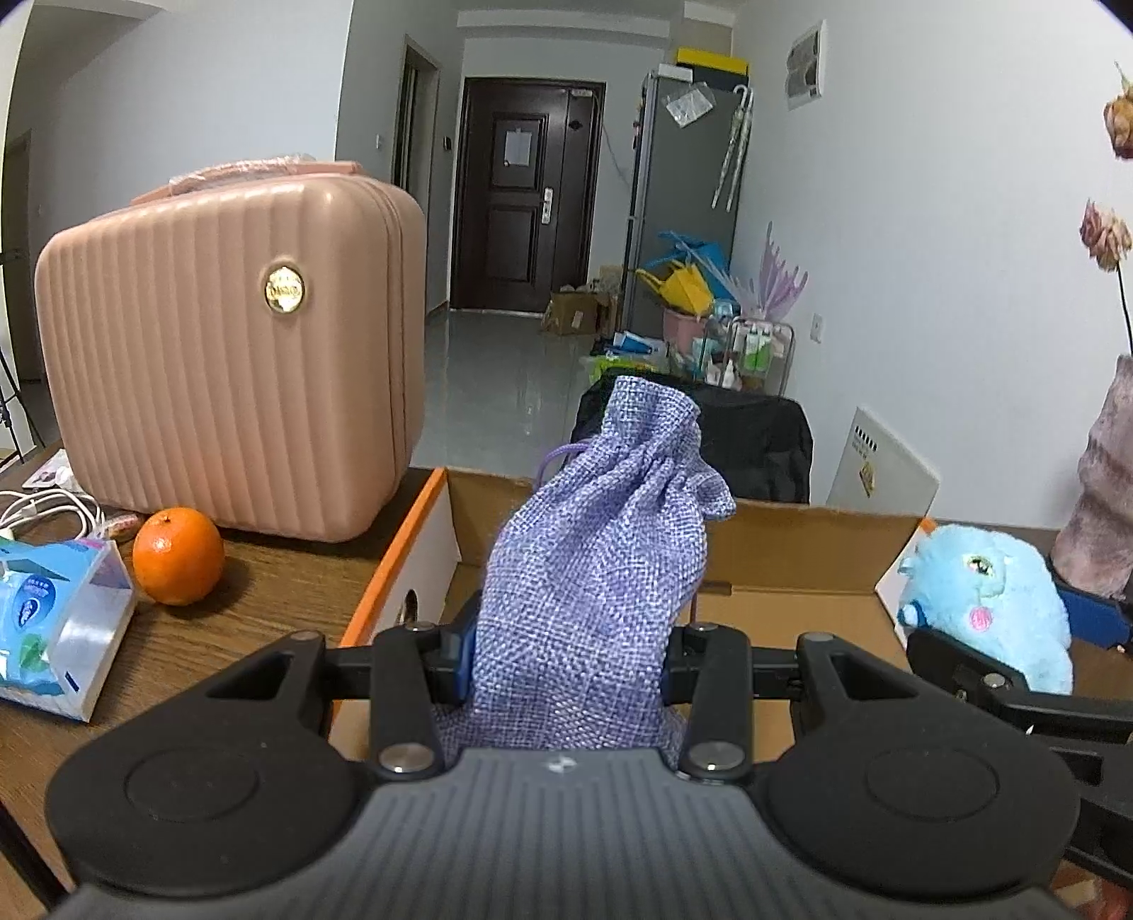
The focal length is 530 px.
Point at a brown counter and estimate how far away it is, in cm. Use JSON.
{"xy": [234, 637], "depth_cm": 25.2}
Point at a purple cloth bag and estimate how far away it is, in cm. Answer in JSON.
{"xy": [592, 567], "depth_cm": 12.1}
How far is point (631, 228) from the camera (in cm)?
258.8
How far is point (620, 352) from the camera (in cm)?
268.3
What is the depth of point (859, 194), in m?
1.237
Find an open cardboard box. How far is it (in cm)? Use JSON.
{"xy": [794, 545], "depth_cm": 31.9}
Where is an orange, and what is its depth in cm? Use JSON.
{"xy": [178, 556], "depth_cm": 24.7}
